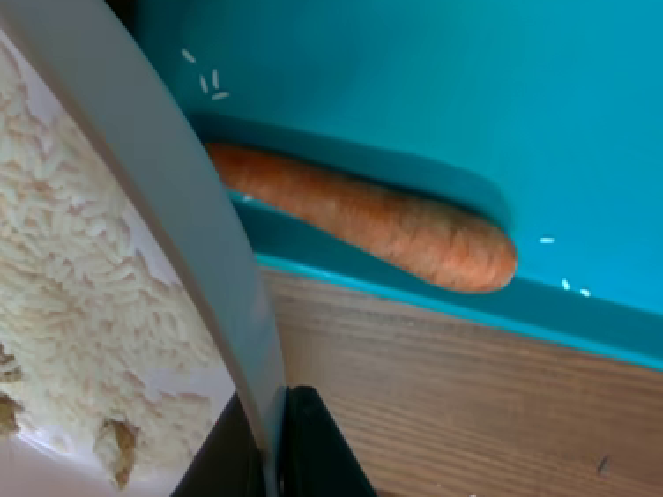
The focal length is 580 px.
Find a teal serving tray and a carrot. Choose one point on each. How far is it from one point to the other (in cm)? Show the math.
Teal serving tray: at (547, 55), depth ≈ 18.2 cm
Carrot: at (413, 231), depth ≈ 19.6 cm
Difference across the image ≈ 6.9 cm
Depth difference = 19.6 - 18.2 = 1.4 cm
Total distance = √(difference across the image² + depth difference²) = √(6.9² + 1.4²) = 7.0 cm
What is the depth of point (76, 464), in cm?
15.1
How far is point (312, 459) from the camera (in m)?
0.07
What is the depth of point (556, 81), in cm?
18.6
